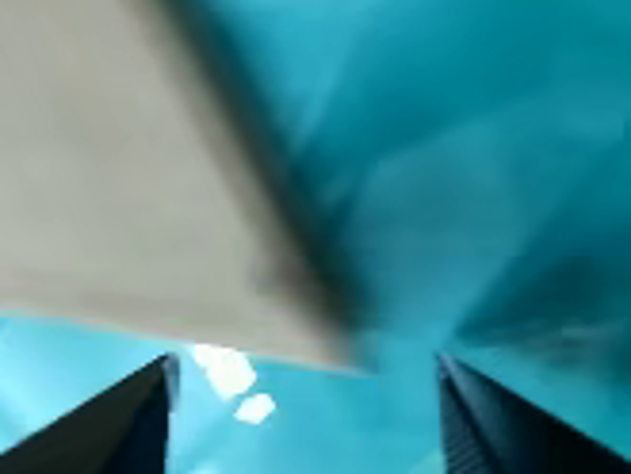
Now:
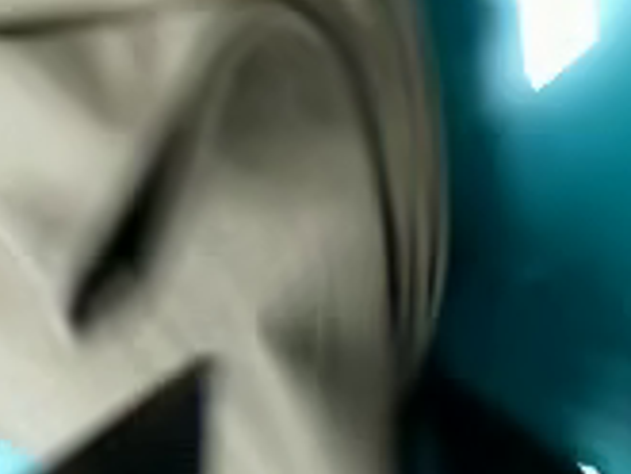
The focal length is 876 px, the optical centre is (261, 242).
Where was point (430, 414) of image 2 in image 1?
on the gripper
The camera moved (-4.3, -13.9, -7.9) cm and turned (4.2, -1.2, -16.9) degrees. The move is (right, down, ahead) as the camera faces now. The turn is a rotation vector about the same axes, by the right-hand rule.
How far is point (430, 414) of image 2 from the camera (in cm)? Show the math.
Match in image 1: it moves with the camera, so can't triangulate
Depth by eye ≈ 13.9 cm
